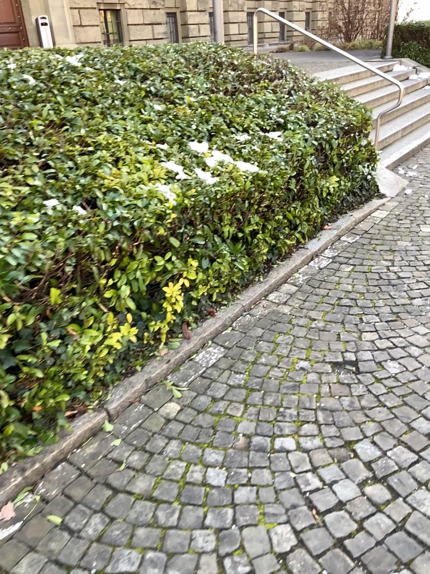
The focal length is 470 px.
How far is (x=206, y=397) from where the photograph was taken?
2334 millimetres

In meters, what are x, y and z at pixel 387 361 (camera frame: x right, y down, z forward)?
(0.91, 0.42, 2.47)

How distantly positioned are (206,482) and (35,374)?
826 mm

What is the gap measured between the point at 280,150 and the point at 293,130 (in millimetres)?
374

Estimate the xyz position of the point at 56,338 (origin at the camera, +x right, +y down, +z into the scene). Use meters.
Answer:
(-0.68, 0.25, 2.04)

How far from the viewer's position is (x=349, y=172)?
14.5 feet

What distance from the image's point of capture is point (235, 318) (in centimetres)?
295

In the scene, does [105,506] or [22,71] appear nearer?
[105,506]

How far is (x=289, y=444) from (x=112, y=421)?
81 centimetres

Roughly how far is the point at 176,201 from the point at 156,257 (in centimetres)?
35

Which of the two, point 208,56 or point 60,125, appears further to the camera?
point 208,56

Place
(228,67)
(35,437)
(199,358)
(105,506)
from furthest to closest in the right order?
(228,67) > (199,358) > (35,437) > (105,506)

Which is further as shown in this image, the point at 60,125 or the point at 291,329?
the point at 291,329

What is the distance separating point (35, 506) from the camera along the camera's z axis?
71.5 inches

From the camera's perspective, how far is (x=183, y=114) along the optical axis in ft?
10.8

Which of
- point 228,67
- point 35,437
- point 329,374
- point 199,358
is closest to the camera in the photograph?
point 35,437

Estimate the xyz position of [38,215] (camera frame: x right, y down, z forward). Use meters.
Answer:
(-0.77, -0.29, 2.07)

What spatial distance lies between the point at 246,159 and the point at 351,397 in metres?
1.76

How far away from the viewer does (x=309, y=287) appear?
10.9 feet

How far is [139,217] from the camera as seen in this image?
7.89 ft

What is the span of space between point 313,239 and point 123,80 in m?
1.96

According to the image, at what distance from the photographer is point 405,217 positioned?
4312 mm

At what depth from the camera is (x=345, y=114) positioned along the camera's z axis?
447 cm
